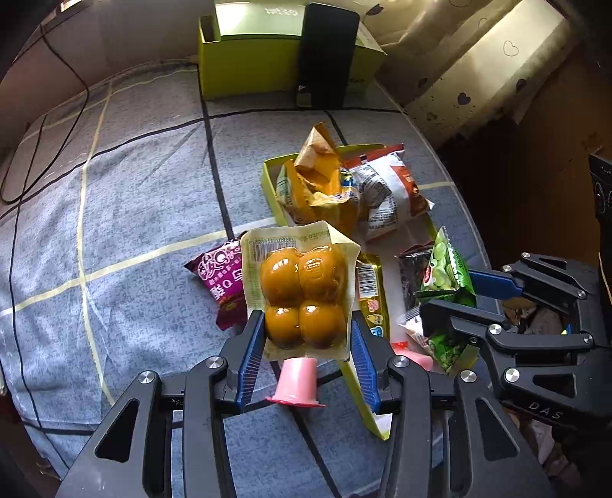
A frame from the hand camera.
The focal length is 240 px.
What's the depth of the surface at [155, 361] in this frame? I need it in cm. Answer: 15.9
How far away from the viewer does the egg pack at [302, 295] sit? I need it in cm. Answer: 10.8
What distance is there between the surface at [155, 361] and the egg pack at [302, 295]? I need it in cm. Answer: 15.5
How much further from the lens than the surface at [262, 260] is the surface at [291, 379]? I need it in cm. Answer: 4.1
